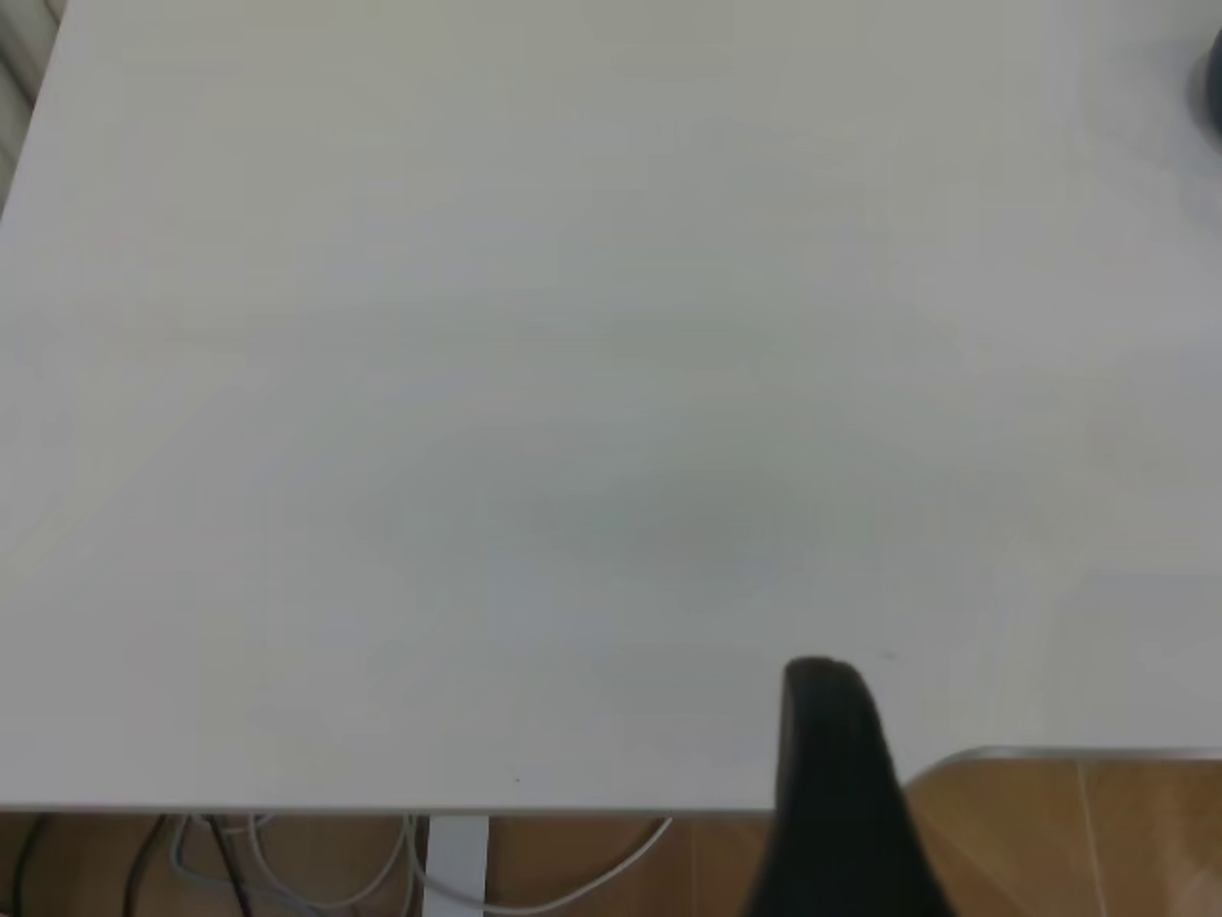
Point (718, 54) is 0.0 cm above the work surface.
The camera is 44.9 cm above the work surface.
